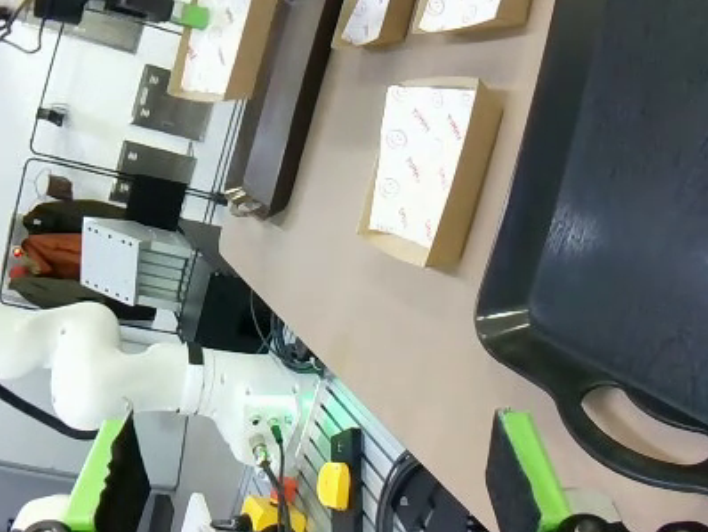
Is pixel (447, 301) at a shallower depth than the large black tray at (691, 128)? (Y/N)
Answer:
N
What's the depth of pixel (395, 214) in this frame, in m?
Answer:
0.551 m
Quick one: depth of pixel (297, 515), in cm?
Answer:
92.7 cm
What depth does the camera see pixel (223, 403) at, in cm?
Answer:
98.0 cm
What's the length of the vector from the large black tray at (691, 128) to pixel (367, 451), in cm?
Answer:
62.4 cm
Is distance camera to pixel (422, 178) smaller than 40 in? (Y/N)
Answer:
Y
